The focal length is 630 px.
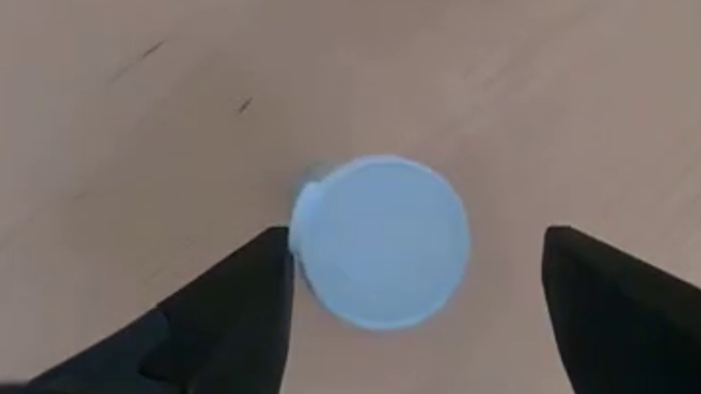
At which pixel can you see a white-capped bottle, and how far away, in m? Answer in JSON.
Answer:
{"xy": [383, 241], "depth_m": 0.096}

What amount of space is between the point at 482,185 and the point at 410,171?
0.071 m

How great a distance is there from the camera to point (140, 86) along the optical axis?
148 mm

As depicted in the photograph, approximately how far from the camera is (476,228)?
16.3 centimetres

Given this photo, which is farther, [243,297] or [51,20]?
[51,20]

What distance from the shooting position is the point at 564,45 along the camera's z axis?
0.163 m

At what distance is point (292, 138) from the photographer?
0.506 ft

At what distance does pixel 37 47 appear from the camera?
0.471ft

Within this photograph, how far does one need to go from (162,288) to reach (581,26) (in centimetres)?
12.5

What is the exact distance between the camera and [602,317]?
0.285ft

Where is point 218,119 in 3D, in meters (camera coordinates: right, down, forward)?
(-0.032, -0.019, 0.151)

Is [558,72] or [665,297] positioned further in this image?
[558,72]

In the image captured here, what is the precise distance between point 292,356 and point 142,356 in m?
0.094

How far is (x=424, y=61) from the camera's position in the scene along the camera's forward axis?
158 millimetres

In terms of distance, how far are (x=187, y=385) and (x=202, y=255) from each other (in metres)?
0.093

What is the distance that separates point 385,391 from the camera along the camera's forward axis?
0.162 meters

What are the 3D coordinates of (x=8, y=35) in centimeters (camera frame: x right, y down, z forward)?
(-7.8, -3.7, 14.2)

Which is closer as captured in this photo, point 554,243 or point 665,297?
point 665,297
